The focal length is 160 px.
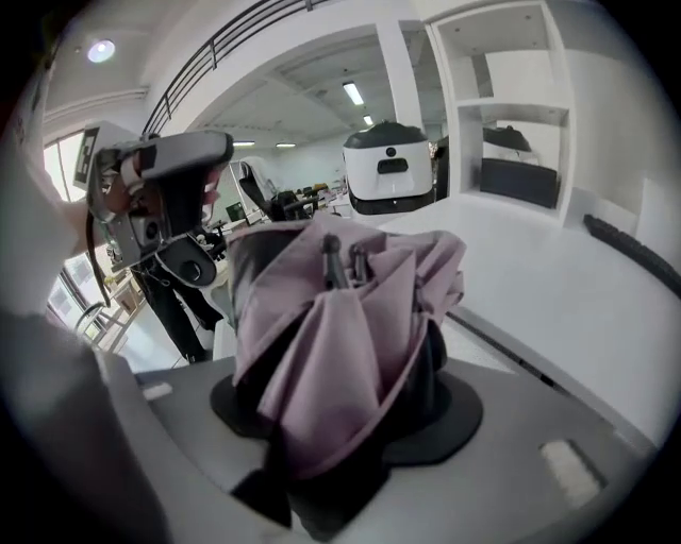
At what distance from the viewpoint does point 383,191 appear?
32.70 inches

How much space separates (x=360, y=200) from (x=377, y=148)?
30.7 centimetres

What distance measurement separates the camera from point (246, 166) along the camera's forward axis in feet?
3.244

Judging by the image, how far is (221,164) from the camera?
0.104 metres

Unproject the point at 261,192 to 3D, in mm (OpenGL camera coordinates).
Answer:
(-599, 573, -1070)

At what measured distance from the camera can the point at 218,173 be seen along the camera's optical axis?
0.395 feet

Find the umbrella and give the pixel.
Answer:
(342, 319)

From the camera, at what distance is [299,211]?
104.4 cm

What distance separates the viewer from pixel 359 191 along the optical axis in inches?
34.69

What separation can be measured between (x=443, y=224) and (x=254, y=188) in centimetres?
127.7

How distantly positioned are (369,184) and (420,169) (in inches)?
11.63

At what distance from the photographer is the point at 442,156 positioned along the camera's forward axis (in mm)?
935

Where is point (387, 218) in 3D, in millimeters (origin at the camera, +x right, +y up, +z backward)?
(278, 295, -894)

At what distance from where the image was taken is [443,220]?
0.868 ft

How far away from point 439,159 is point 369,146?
0.674m
